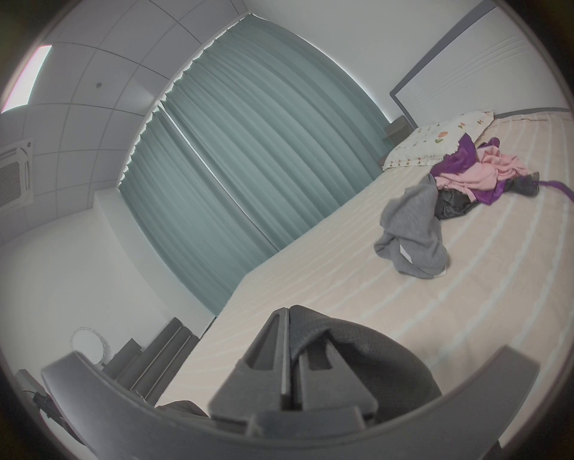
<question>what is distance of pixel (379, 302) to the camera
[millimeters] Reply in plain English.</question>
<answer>From the lens, pixel (379, 302) is about 273 millimeters away.</answer>
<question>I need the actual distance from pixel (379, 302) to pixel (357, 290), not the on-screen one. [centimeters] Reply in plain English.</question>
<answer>Measured in 3D, the distance from pixel (379, 302) to pixel (357, 290) is 7.8 centimeters.</answer>
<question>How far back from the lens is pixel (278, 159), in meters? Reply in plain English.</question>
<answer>Pixel (278, 159) sits 1.388 meters from the camera.</answer>
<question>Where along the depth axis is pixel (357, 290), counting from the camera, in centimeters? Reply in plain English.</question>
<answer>Seen from the camera, pixel (357, 290) lies at a depth of 34.9 centimeters.</answer>
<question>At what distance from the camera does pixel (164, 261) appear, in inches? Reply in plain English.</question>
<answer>In camera coordinates, pixel (164, 261) has a depth of 79.1 inches.</answer>
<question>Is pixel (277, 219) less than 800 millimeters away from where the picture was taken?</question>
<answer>No.</answer>
